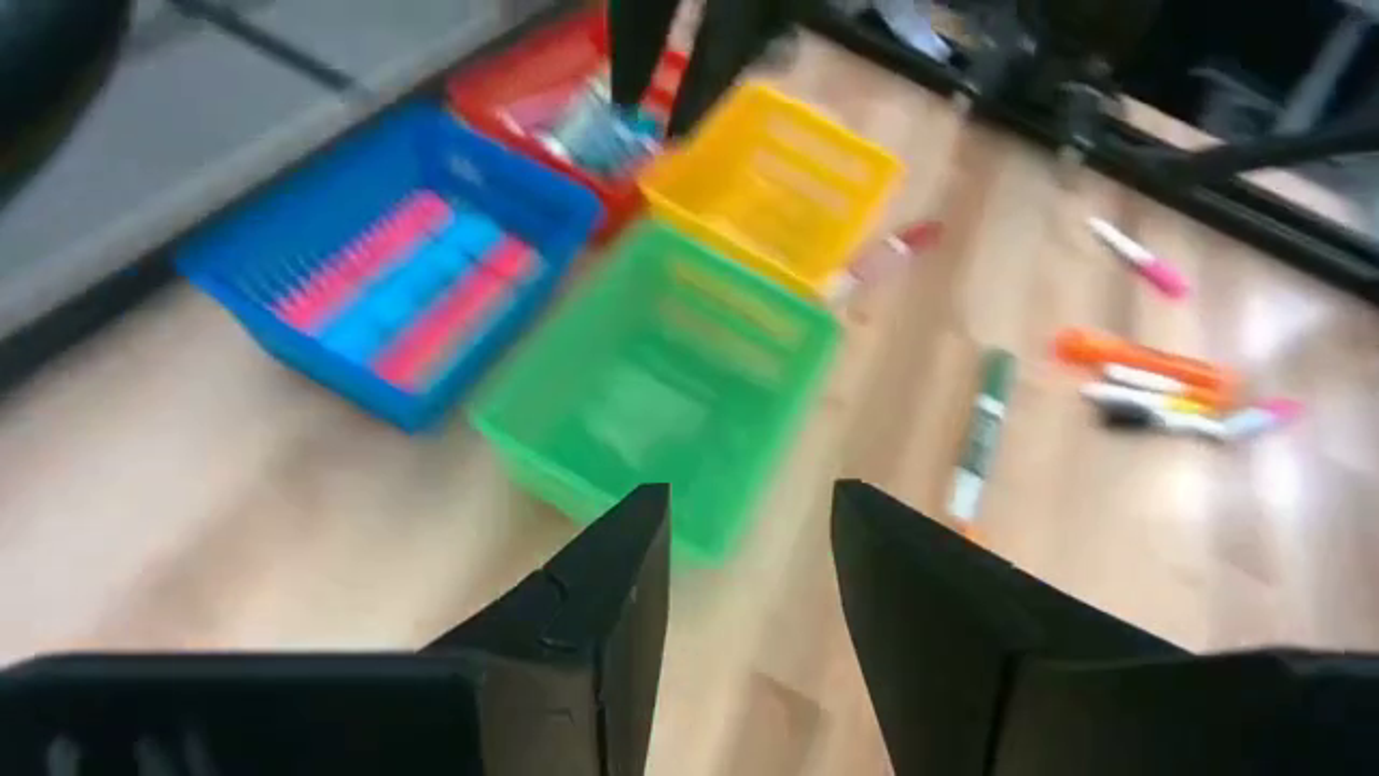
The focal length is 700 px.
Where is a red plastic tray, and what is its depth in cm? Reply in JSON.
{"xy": [520, 85], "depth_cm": 42.5}
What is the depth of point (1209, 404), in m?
0.461
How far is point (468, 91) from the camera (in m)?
0.391
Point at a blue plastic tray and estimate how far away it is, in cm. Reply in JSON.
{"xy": [414, 151], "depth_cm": 36.7}
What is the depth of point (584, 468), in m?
0.330
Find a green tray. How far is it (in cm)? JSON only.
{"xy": [653, 391], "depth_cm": 36.7}
